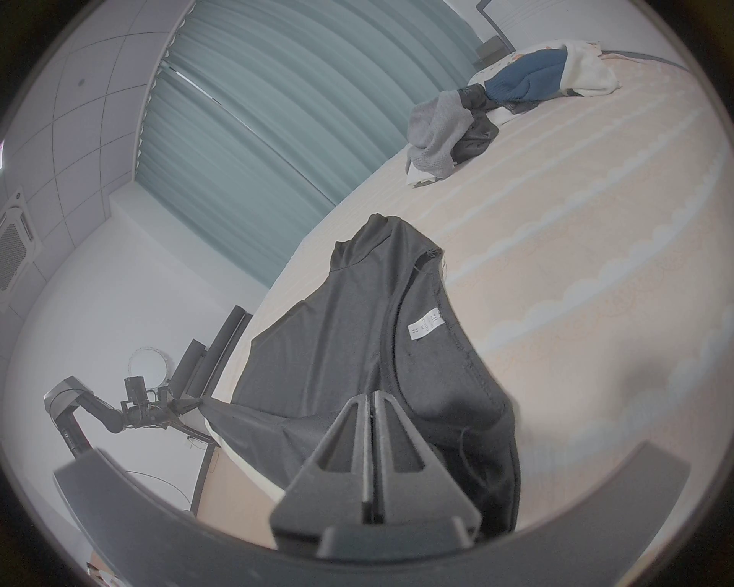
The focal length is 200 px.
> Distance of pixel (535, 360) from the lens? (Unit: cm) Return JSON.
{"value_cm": 8.9}
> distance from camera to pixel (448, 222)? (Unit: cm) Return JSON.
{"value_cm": 23.1}
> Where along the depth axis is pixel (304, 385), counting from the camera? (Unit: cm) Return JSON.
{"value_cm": 23.9}
